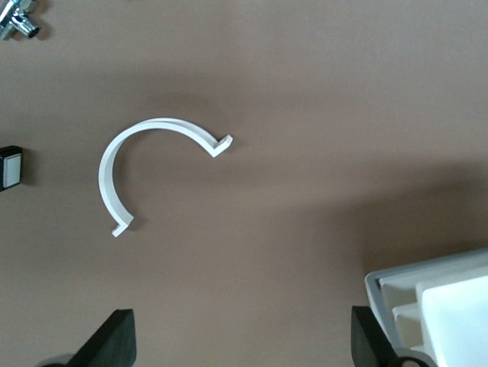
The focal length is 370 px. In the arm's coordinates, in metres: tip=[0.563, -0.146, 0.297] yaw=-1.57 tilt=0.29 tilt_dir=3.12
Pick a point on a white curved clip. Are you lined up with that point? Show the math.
White curved clip: pixel (191, 130)
Where the gripper would land: (260, 135)
Gap right in the image ~ -0.081 m
Gap up in the image ~ 0.011 m
Image right, in the arm's axes = (cos(yaw), sin(yaw)) = (cos(-1.57), sin(-1.57)) = (0.001, -1.000)
Image up, in the arm's axes = (-sin(yaw), cos(yaw)) = (1.000, 0.001)
Move = gap right * image right + gap up * image up = -0.081 * (0.001, -1.000) + 0.011 * (1.000, 0.001) = (0.011, 0.081) m
Goal = tip + move = (0.563, -0.146) + (0.011, 0.081) = (0.574, -0.065) m
Distance to move = sqrt(0.011**2 + 0.081**2) = 0.082 m
Lined up (within 0.02 m)? 0.082 >= 0.02, so no
